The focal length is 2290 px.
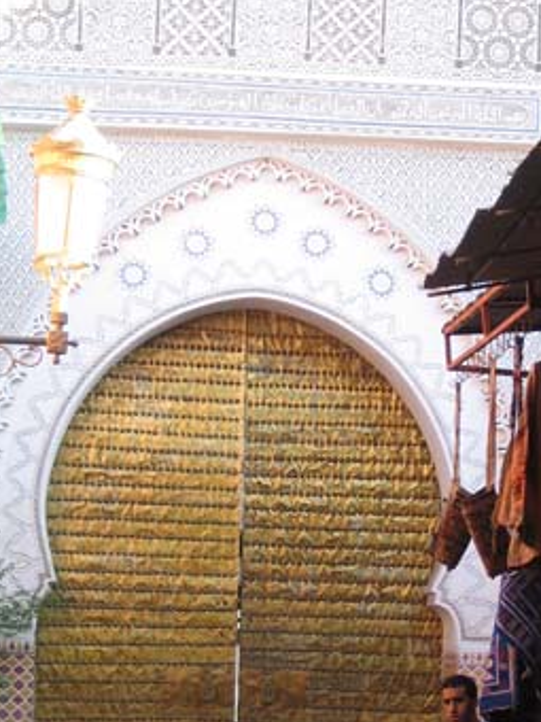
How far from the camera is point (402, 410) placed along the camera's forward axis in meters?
16.2

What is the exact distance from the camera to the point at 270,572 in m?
16.1

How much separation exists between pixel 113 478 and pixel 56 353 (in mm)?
4592

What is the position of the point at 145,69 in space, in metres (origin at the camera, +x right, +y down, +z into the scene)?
(-0.86, -2.00, 15.89)

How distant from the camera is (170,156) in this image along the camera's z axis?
52.2 feet

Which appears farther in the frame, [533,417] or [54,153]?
[54,153]

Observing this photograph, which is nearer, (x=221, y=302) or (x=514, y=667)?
(x=514, y=667)

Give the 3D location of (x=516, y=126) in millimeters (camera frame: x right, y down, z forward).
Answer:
(1713, -1631, 15966)

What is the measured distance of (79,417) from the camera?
1599 cm

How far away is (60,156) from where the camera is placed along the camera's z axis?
11214 millimetres

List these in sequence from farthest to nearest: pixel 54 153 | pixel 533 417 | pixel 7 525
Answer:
pixel 7 525 → pixel 54 153 → pixel 533 417

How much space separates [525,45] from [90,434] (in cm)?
408

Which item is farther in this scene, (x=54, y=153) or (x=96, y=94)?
(x=96, y=94)

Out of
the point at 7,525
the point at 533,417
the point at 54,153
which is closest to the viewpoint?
the point at 533,417

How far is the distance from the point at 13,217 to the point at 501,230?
29.0 feet

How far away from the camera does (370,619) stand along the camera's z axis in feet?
52.6

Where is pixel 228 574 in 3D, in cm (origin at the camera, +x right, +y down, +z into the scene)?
(-30, 149, 1603)

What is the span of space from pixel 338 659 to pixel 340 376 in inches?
78.5

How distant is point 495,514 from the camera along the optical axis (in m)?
8.72

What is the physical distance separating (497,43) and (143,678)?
507cm

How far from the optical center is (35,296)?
1566 centimetres

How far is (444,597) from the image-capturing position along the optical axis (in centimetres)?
1566

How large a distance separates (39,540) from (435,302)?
3170mm
